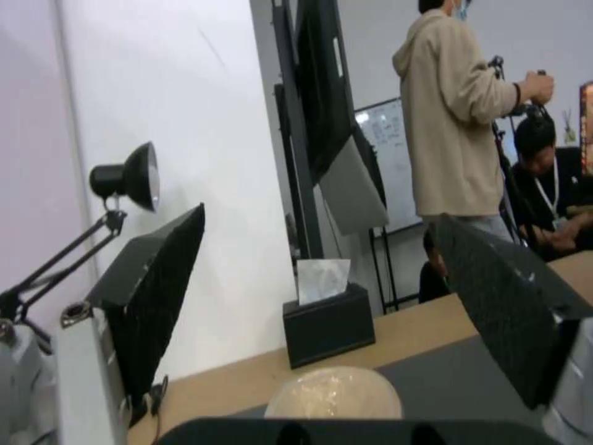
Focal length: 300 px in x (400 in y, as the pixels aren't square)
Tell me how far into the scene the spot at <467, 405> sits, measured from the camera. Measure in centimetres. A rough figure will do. That's 39 centimetres.
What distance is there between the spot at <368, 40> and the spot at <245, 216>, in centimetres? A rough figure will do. roughly 267 centimetres
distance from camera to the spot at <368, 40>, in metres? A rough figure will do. 2.99 metres, roughly.
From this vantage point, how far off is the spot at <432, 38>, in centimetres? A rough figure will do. That's 123 centimetres.
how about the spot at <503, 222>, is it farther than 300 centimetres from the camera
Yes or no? no
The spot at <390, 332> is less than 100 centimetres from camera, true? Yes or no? yes
